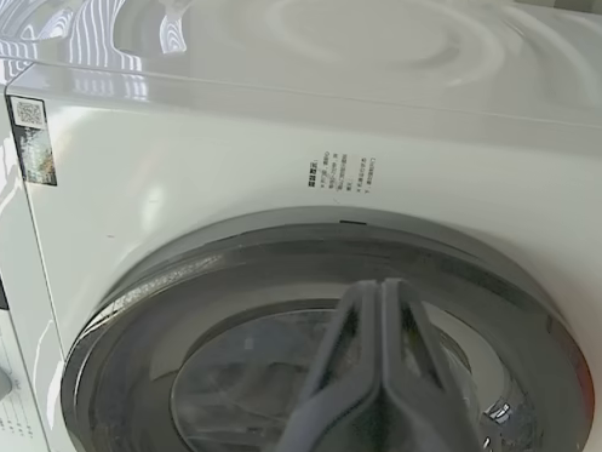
**Question:** Camera-to-door at pixel (x=544, y=349) range? (in metres)
**Answer:** 0.433 m

**Question:** Which sits in front relative to the camera, the spot at pixel (x=150, y=135) or the spot at pixel (x=222, y=406)?
**Answer:** the spot at pixel (x=150, y=135)

**Question:** Tell me the distance from the camera to the spot at pixel (x=108, y=347). (in metres)
**Answer:** 0.471 m

**Question:** If I'm looking through this camera, how far away is the spot at pixel (x=506, y=347)? (in metres)
**Answer:** 0.440 m

**Question:** Looking at this photo, what's the depth of the spot at pixel (x=384, y=155)? (in metres)
**Answer:** 0.424 m

